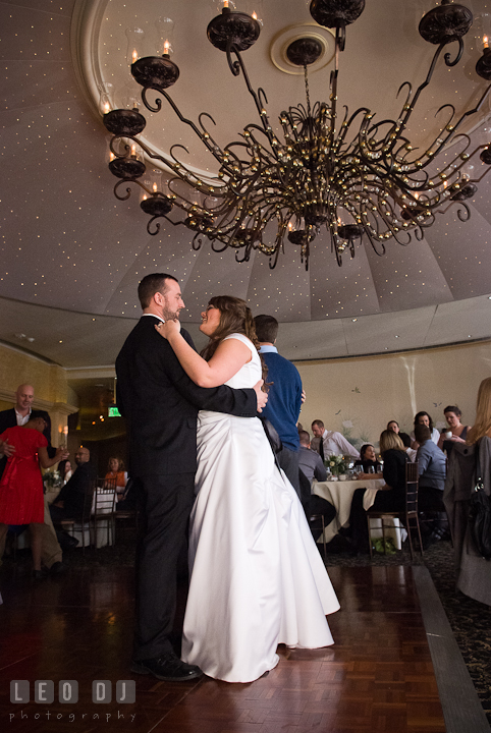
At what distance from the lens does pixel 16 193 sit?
19.4 feet

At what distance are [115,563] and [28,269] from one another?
4005 millimetres

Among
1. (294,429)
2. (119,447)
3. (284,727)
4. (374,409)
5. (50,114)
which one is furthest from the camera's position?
(119,447)

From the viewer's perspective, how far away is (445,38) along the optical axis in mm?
2764

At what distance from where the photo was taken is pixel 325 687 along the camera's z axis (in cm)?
185

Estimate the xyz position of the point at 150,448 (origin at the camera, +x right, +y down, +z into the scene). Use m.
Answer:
(-0.38, 0.32, 2.11)

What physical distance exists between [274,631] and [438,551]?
394 centimetres

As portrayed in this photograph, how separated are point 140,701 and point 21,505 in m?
3.28

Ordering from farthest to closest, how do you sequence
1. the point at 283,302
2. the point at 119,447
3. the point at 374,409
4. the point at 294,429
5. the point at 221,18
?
1. the point at 119,447
2. the point at 374,409
3. the point at 283,302
4. the point at 294,429
5. the point at 221,18

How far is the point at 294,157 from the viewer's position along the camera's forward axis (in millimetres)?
3777

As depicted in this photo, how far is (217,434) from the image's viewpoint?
2201 millimetres

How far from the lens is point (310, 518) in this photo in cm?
477

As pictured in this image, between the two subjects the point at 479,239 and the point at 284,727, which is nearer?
the point at 284,727

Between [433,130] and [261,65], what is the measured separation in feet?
6.52

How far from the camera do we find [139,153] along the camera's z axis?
12.3 ft

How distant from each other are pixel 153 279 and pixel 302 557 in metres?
1.38

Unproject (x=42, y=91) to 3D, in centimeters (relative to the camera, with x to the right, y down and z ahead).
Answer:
(-176, -239, 462)

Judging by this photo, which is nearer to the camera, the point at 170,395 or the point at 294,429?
the point at 170,395

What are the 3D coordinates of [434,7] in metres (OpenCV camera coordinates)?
(1.02, -1.93, 2.86)

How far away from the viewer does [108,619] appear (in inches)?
118

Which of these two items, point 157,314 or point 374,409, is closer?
point 157,314

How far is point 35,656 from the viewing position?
7.72ft

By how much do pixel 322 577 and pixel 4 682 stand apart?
1441 mm
